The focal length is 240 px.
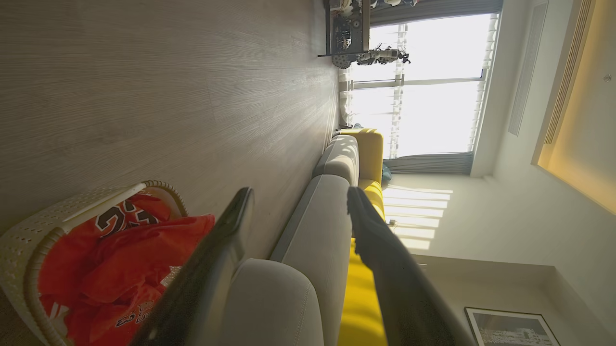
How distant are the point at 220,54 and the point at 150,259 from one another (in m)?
0.651

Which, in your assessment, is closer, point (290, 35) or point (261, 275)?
point (261, 275)

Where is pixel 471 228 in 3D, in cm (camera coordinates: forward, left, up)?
(267.0, -192.7, -72.3)

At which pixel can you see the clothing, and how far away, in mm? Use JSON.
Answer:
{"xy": [130, 260], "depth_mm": 356}

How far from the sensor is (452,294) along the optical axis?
221.5cm

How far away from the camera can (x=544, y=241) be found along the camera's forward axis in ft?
8.077

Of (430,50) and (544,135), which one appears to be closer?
(544,135)

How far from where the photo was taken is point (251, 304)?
1.926 ft

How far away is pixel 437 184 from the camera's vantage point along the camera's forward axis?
11.829ft

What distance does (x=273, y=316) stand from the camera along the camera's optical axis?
56.1cm

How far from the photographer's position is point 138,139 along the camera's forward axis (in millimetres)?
498

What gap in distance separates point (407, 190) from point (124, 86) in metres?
3.581

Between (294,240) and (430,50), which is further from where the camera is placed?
(430,50)

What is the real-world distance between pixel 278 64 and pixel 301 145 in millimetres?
626

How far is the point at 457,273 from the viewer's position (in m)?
2.320

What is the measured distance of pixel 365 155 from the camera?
3047 mm

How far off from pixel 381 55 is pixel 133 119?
312.9cm

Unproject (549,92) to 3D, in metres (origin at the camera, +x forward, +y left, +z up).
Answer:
(2.684, -2.955, 0.892)
